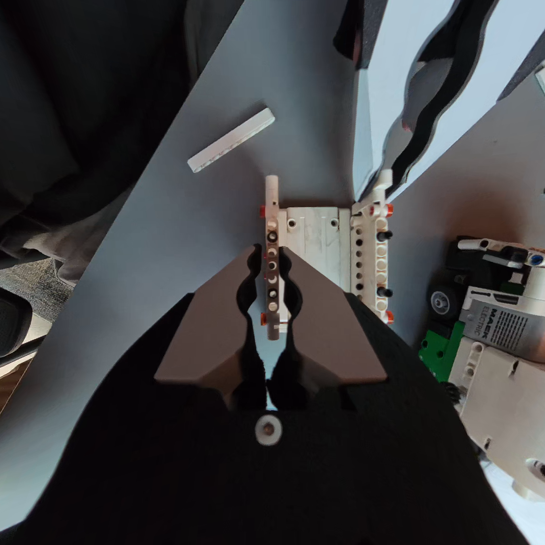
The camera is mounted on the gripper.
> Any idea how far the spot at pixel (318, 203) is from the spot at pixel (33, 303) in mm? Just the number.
1243
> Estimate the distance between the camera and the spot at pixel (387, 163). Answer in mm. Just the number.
176
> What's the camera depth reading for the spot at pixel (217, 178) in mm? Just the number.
175
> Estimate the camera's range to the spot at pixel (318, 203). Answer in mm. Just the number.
180
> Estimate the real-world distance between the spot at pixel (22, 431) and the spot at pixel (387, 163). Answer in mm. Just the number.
374
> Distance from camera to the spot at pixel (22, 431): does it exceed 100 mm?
Yes
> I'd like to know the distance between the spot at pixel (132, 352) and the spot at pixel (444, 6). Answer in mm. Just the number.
168
